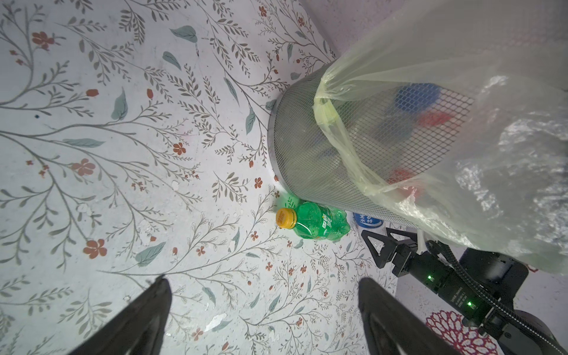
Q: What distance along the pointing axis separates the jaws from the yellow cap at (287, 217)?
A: 18.1 cm
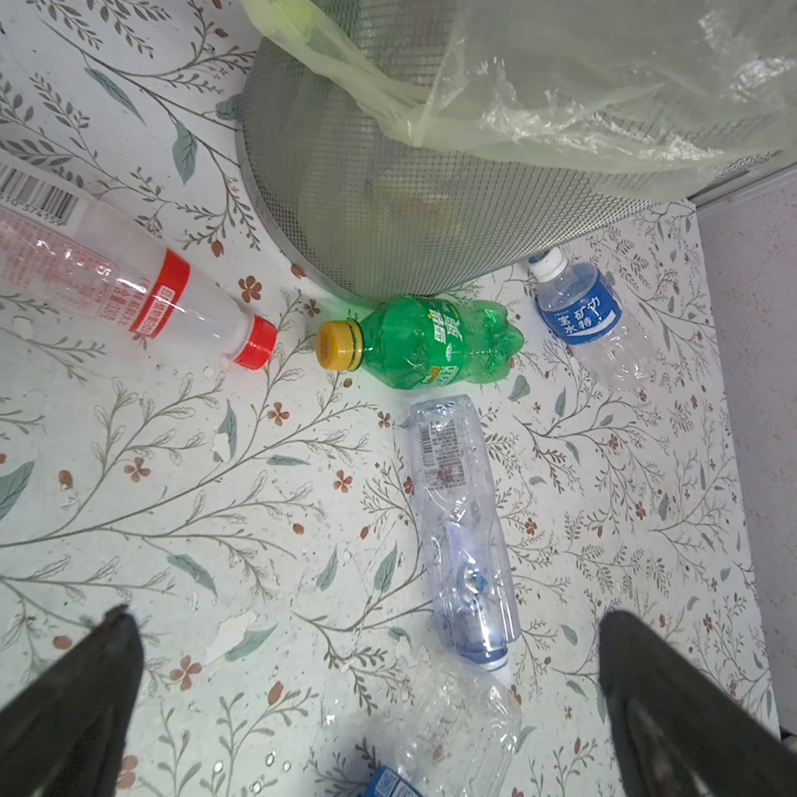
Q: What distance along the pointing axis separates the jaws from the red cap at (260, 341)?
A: 19.8 cm
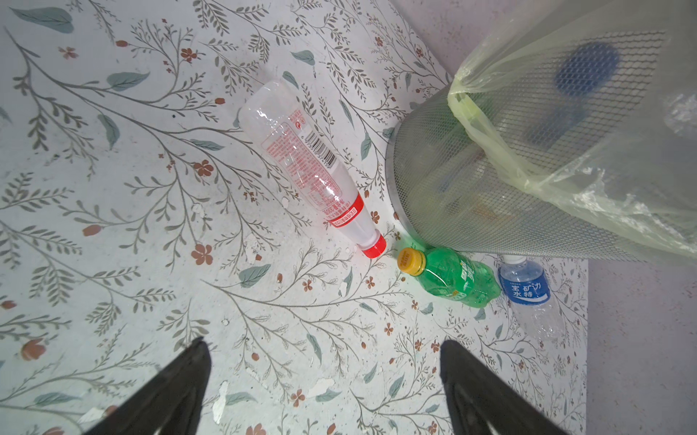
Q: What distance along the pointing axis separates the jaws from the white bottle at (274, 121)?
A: 15.2 cm
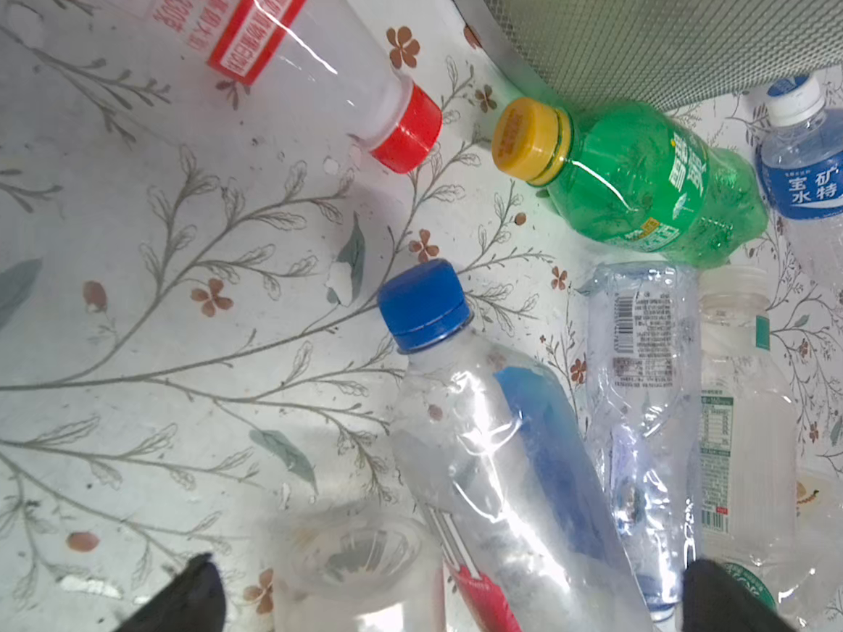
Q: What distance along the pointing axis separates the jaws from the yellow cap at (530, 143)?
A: 13.8 cm
